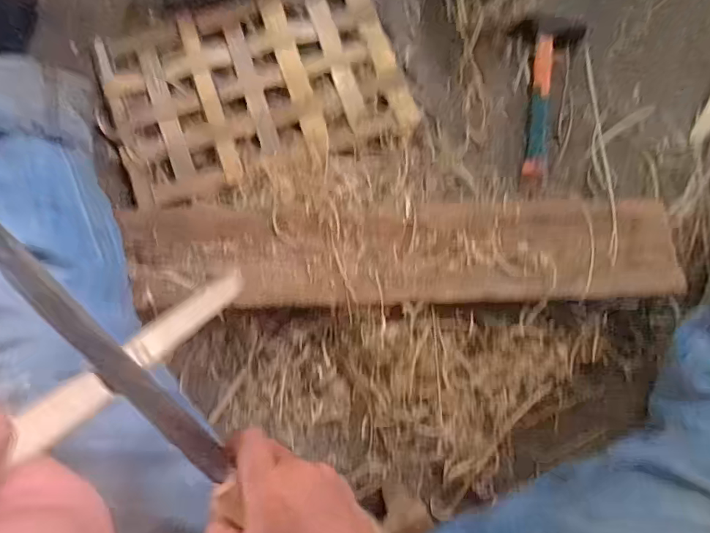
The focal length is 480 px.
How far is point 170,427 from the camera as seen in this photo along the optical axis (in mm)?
278

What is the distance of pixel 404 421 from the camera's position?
1.771 ft

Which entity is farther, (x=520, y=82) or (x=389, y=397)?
(x=520, y=82)

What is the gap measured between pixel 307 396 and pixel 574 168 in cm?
42.5

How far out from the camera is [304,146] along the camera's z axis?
56.4 cm

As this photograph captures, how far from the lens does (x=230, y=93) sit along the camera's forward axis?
58.5 cm

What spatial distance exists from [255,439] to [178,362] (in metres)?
0.28

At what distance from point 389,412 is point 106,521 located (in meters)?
0.38

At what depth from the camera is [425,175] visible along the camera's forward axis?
1.903ft

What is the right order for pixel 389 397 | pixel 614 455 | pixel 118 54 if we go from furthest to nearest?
pixel 118 54 → pixel 389 397 → pixel 614 455

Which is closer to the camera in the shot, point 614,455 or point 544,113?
point 614,455

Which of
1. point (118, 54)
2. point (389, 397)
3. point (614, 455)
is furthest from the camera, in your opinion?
point (118, 54)

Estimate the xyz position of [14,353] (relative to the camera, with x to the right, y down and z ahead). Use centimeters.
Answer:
(-25.0, 6.4, 35.1)

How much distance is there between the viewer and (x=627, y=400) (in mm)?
525

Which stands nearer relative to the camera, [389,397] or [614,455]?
[614,455]

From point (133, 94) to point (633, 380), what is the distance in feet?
2.20

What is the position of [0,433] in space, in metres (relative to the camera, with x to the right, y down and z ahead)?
(-0.132, 0.062, 0.178)

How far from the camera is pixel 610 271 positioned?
524 millimetres

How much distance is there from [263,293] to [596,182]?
420 millimetres

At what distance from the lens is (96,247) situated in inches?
17.31

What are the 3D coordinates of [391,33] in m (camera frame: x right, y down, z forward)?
(0.046, -0.297, 0.610)

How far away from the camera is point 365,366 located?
534 millimetres

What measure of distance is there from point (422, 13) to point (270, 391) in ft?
1.66
